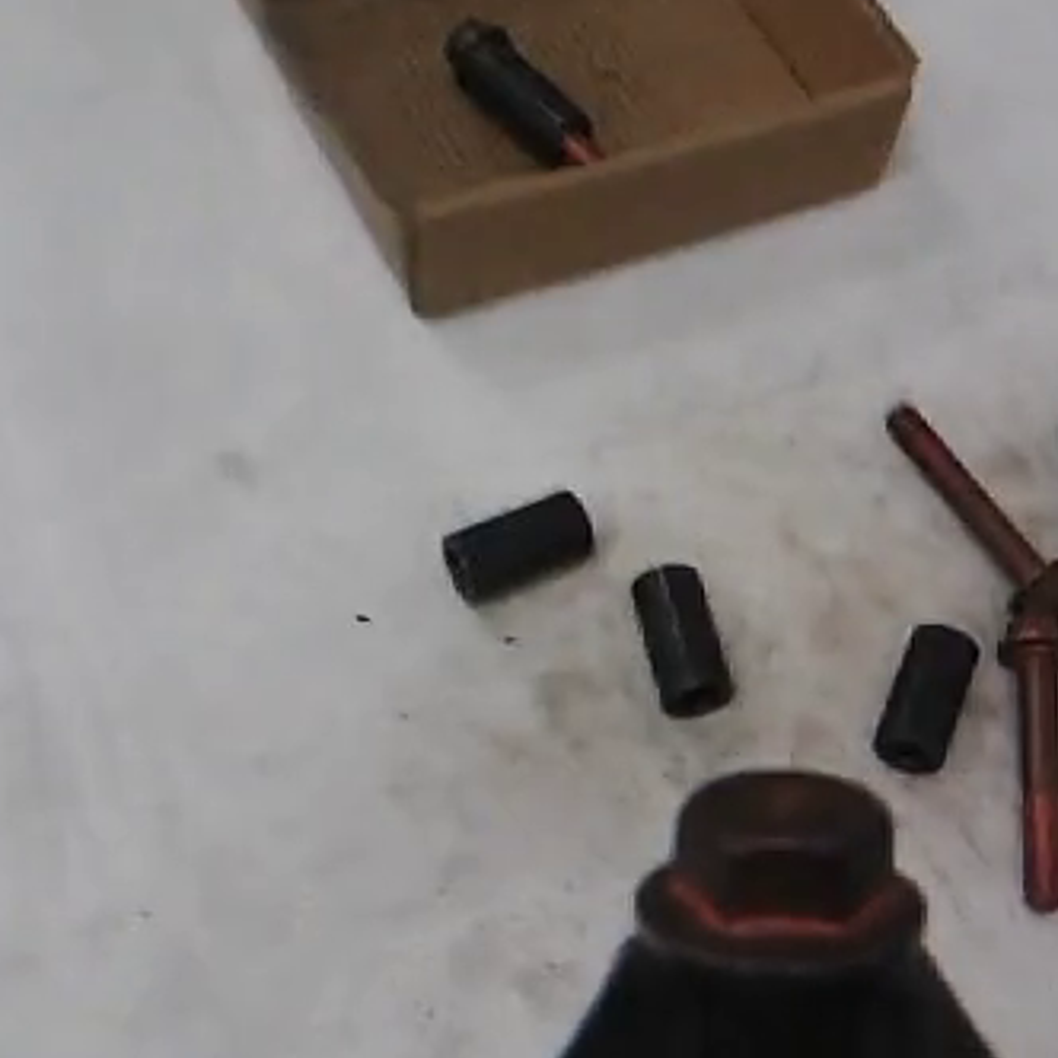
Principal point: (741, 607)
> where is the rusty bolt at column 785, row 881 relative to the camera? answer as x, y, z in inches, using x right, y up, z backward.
(0.1, -0.7, -4.1)
